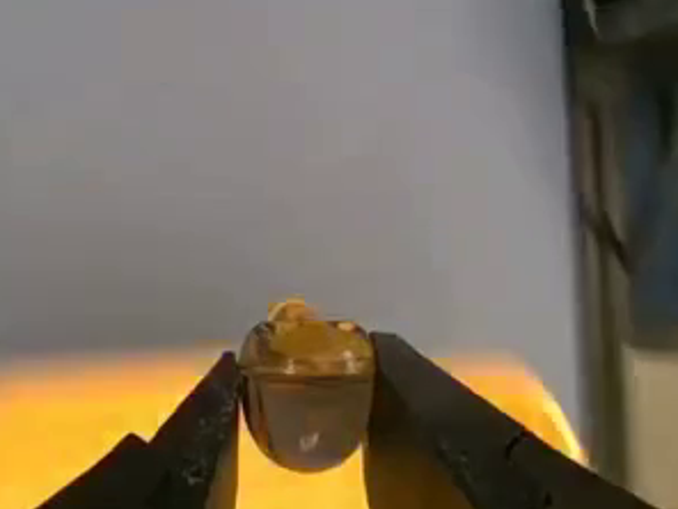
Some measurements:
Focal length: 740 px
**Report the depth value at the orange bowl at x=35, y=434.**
Estimated at 16.5 centimeters.

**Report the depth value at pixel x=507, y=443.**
Estimated at 7.7 centimeters.

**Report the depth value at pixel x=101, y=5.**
Estimated at 18.5 centimeters.

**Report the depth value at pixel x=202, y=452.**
Estimated at 7.0 centimeters.

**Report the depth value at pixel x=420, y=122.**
Estimated at 24.2 centimeters.

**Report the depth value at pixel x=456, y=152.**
Estimated at 25.0 centimeters.

